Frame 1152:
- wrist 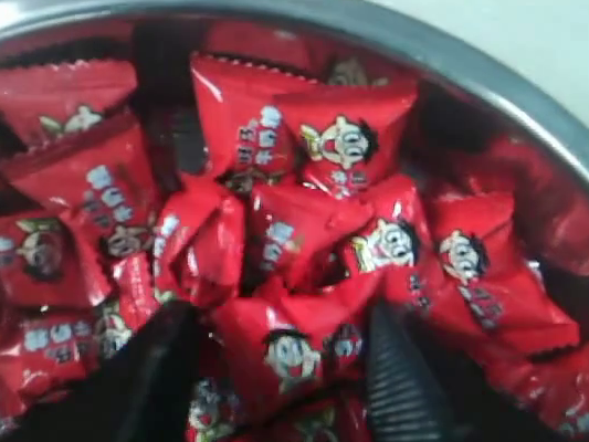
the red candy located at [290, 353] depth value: 0.113 m.
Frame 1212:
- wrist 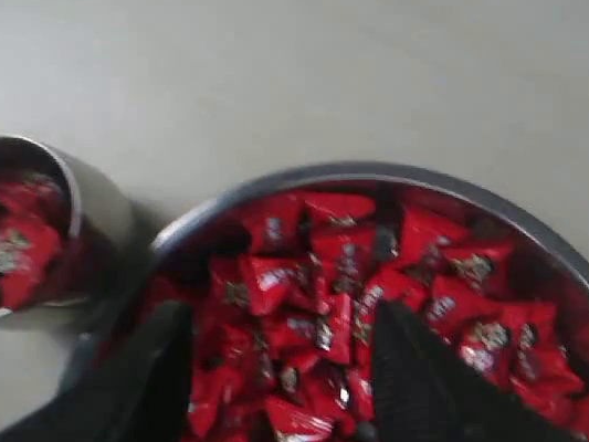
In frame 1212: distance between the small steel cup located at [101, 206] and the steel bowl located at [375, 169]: 0.109 m.
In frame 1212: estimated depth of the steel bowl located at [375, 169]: 0.223 m.
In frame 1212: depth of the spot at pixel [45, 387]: 0.245 m.
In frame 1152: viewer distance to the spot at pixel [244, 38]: 0.108 m.
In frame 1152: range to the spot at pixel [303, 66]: 0.116 m.
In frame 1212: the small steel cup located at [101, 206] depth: 0.204 m.
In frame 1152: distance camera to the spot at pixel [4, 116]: 0.108 m.
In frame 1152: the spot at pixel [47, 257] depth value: 0.118 m.
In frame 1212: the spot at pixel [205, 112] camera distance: 0.268 m.
